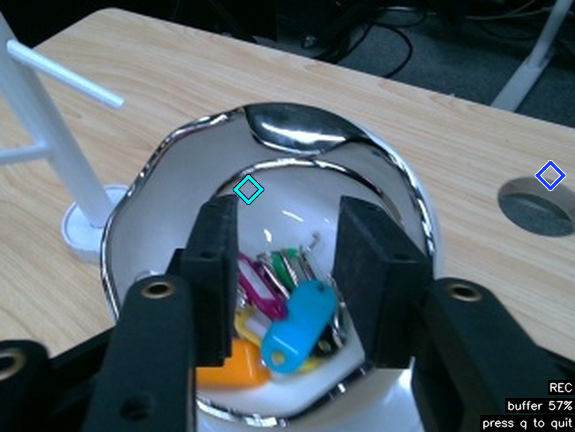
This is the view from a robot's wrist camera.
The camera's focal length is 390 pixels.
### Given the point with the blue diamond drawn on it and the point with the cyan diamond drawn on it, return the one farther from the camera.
the point with the blue diamond drawn on it

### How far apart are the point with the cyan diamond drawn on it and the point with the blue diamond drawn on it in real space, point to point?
8.3 inches

